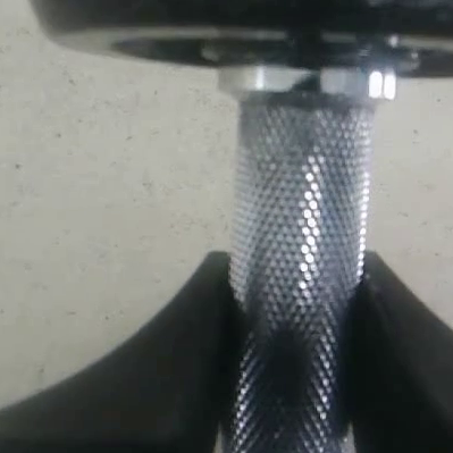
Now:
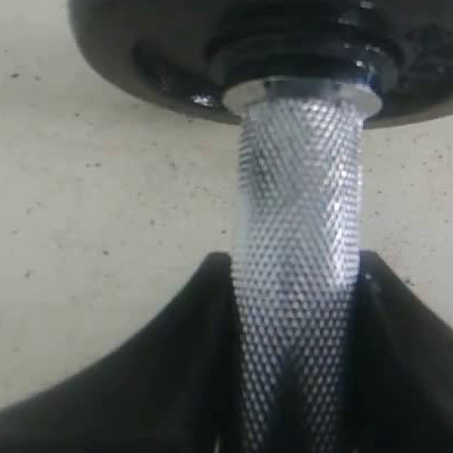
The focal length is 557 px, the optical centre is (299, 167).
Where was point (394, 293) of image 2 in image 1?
on the gripper
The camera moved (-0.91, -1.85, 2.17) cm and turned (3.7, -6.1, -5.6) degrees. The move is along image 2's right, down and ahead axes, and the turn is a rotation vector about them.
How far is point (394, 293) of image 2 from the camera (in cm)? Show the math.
Same point in image 1: it moves with the camera, so can't triangulate
Estimated depth ≈ 9.8 cm
